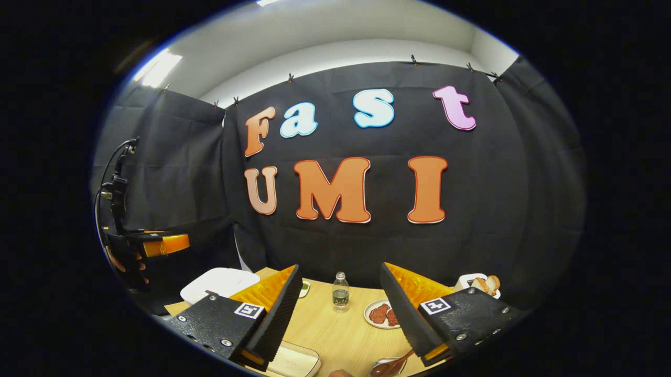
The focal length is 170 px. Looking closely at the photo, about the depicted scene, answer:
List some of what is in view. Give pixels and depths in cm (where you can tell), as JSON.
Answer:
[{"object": "cooker", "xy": [220, 283], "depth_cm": 40.7}, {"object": "bread", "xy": [479, 283]}, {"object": "pale container", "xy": [293, 361]}, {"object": "small water bottle", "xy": [341, 292]}, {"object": "clear dish", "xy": [378, 363]}]

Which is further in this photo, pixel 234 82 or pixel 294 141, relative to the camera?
pixel 234 82

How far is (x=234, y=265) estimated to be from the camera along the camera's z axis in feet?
2.963

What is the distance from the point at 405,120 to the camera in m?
0.615

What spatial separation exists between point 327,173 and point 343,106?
37.7 centimetres

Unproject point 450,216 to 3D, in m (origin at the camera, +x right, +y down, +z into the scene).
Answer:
(0.449, 0.110, 0.557)

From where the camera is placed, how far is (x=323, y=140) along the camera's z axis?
74.1 centimetres

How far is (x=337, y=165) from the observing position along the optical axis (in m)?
0.715

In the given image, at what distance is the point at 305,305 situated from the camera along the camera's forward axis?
20.38 inches

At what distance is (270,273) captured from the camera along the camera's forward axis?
0.791m

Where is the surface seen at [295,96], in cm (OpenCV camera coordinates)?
(-24.0, -62.4, 80.6)

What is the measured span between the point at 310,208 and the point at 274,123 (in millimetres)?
588

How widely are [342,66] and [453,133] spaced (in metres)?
0.724

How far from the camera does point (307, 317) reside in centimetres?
43.7

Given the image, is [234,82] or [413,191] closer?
[413,191]

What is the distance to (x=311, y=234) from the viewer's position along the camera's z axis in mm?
773

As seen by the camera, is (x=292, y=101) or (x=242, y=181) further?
(x=242, y=181)

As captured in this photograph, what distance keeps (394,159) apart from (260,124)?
0.810 metres
